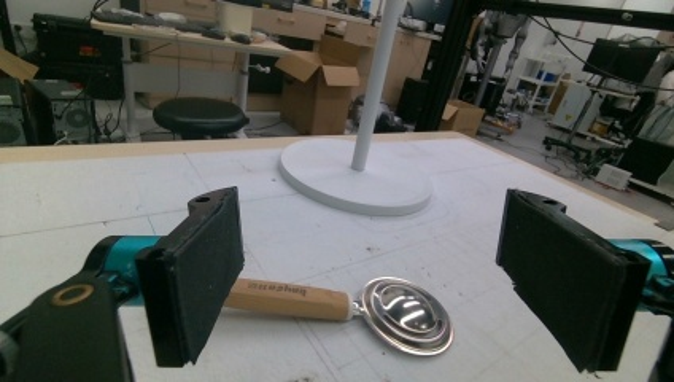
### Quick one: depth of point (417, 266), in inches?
12.7 inches

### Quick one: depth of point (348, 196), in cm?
39.7 centimetres

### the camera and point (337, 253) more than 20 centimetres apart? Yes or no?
Yes

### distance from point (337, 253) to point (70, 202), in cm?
24.6 centimetres

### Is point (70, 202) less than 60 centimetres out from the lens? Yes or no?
Yes

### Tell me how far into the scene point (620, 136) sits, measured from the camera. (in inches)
138.9 inches

